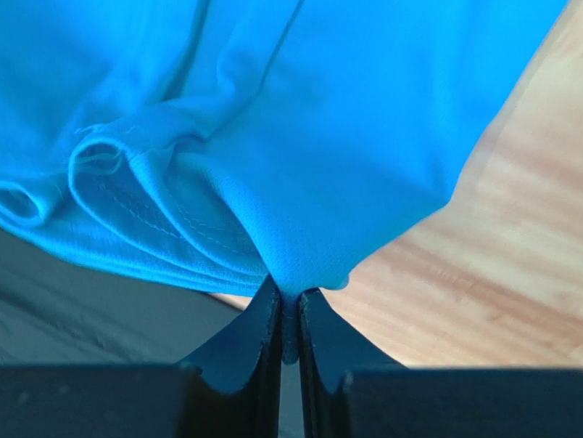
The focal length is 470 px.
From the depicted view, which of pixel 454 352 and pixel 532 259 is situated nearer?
pixel 532 259

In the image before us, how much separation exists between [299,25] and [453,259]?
12.1cm

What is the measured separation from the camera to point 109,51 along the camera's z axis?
7.84 inches

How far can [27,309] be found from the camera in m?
0.27

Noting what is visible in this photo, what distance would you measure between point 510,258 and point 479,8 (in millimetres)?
104

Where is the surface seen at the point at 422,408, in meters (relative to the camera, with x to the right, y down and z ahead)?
(0.009, 0.013, 0.031)

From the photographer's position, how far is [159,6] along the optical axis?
194mm

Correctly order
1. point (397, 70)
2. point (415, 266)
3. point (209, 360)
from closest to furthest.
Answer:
point (209, 360), point (397, 70), point (415, 266)

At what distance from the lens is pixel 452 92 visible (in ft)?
0.60

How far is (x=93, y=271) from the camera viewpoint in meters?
0.25

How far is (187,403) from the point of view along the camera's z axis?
35mm

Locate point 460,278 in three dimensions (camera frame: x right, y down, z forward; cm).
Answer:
(7.8, 2.7, 21.3)

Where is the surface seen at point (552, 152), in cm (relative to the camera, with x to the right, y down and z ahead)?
(10.7, -2.7, 18.9)

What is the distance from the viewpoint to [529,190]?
196 millimetres

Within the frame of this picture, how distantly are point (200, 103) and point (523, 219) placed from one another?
14.4 centimetres

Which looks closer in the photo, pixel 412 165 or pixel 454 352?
pixel 412 165

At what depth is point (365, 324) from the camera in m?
0.23

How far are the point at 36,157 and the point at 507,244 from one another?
7.56 inches

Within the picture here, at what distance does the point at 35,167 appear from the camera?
0.17 m

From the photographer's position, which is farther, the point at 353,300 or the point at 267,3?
the point at 353,300

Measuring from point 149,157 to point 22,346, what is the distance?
0.20 meters

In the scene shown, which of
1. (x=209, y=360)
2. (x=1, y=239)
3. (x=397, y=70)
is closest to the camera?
(x=209, y=360)

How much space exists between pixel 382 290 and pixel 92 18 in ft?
0.58
